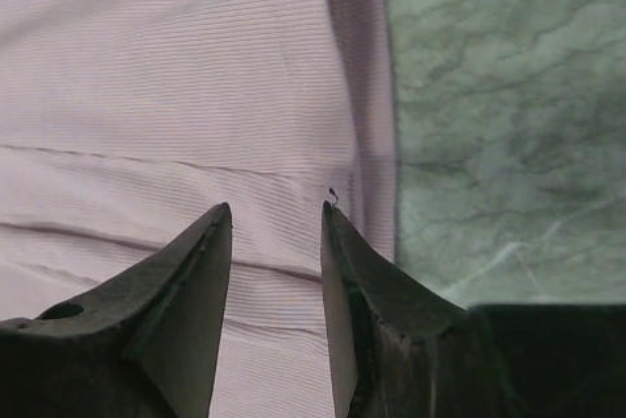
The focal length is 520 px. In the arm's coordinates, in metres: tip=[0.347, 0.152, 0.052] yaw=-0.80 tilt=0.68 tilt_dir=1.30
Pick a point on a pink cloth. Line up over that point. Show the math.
Pink cloth: at (58, 116)
Spot straight below the gripper: (311, 184)
Gap right in the image ≈ -0.110 m
Gap up in the image ≈ 0.015 m
Image right, in the arm's axes = (cos(yaw), sin(yaw)) = (cos(-0.80), sin(-0.80)) = (0.697, -0.717)
Image up, in the arm's axes = (-sin(yaw), cos(yaw)) = (0.717, 0.697)
Move = gap right × image right + gap up × image up = -0.110 × (0.697, -0.717) + 0.015 × (0.717, 0.697) = (-0.066, 0.089) m
Goal = tip + move = (0.347, 0.152) + (-0.066, 0.089) = (0.281, 0.241) m
Length of the move = √((-0.066)² + 0.089²) = 0.111 m
Lined up to begin with (within 0.02 m)? 0.111 ≥ 0.02, so no
